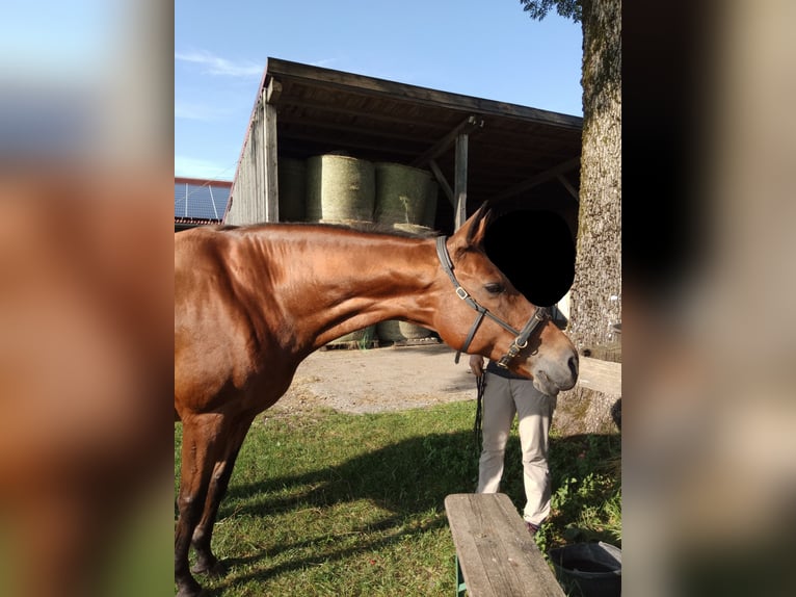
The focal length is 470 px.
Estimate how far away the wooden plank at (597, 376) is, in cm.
321.8
